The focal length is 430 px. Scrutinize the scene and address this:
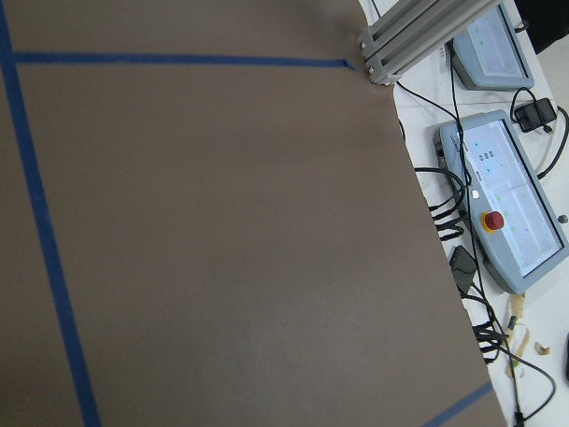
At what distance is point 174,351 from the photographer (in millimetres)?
327

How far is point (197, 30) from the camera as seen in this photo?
1.368 feet

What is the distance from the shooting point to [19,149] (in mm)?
311

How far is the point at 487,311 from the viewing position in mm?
595

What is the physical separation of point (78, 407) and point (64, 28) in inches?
11.40

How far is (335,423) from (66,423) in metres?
0.216

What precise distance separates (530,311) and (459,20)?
533 millimetres

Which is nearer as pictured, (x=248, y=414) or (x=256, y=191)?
(x=248, y=414)

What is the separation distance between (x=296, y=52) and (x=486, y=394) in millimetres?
435

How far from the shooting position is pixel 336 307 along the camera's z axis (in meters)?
0.412

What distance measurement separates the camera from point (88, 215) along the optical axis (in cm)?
32.3

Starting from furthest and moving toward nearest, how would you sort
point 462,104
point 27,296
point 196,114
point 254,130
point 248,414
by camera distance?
point 462,104 → point 254,130 → point 196,114 → point 248,414 → point 27,296

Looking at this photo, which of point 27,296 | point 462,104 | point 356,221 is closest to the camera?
point 27,296

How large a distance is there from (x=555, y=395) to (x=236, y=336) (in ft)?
2.056

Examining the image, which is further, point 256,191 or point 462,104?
point 462,104

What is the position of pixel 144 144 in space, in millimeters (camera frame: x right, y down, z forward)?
(-116, -57, 360)

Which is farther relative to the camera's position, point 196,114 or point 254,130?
point 254,130

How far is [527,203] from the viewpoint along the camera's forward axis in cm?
76.6

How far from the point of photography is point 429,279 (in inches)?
19.06

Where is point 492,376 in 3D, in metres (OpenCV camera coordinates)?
(0.311, 0.243, 0.641)

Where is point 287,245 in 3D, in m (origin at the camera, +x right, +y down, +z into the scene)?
(0.003, 0.030, 0.403)

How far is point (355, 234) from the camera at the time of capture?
44.8 cm
